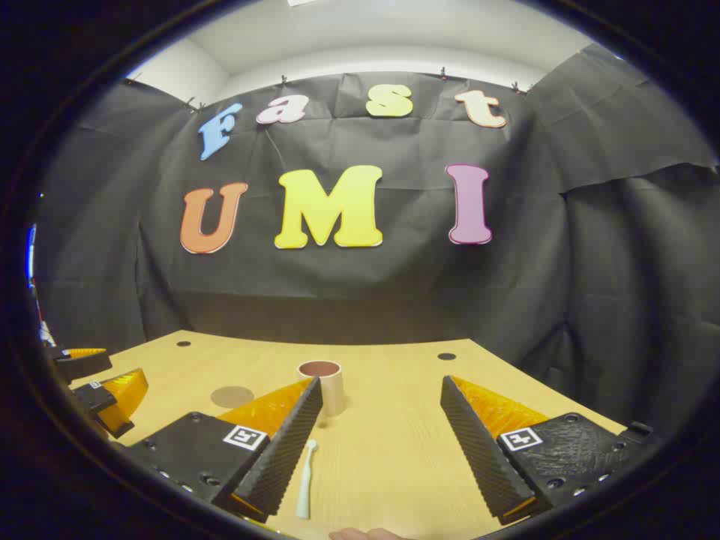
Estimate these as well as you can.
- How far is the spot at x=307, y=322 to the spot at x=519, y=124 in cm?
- Approx. 120.4 centimetres
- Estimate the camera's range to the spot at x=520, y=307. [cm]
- Approx. 68.0 centimetres
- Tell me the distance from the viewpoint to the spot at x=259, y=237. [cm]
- Approx. 79.2 centimetres
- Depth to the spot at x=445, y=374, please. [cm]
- Approx. 49.1 centimetres
